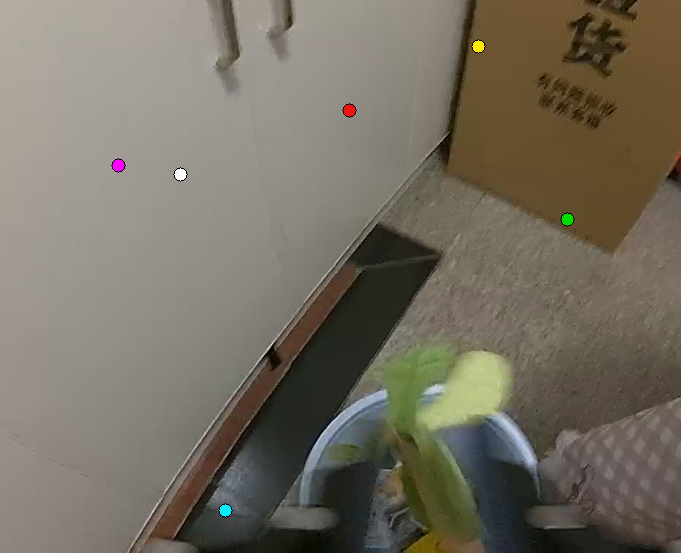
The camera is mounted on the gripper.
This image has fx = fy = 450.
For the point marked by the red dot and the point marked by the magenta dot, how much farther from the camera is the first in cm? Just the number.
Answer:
25.9
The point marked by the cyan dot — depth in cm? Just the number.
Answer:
63.2
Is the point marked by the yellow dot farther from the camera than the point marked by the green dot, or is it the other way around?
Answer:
point marked by the green dot
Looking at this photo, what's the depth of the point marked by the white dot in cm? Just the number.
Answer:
38.0
